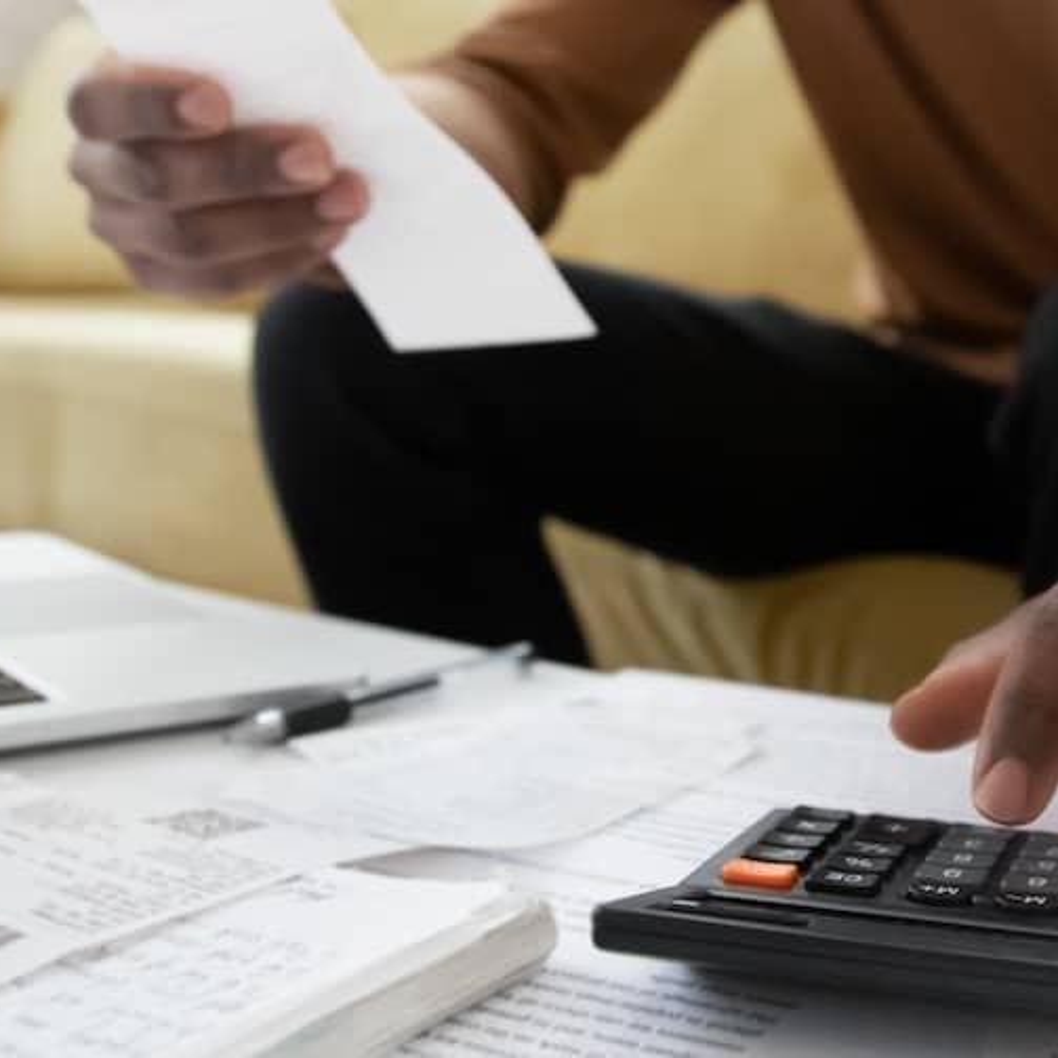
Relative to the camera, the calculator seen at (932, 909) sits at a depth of 60.7 centimeters.
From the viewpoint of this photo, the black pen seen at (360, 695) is 84.7 centimeters away.
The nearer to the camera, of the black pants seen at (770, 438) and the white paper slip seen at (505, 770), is the white paper slip.
